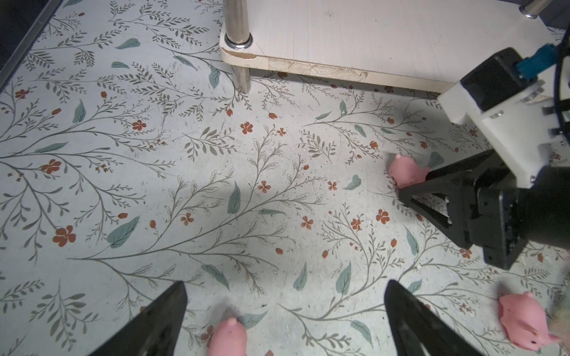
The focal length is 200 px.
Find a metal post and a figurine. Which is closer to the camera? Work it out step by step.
Metal post: at (238, 39), depth ≈ 21.2 cm
Figurine: at (228, 344), depth ≈ 15.7 cm
Depths: 15.7 < 21.2
Answer: figurine
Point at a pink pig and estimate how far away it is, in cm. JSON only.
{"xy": [519, 320], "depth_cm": 19.7}
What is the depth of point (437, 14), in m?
0.30
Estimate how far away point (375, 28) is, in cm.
26.3
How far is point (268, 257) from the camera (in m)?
0.21
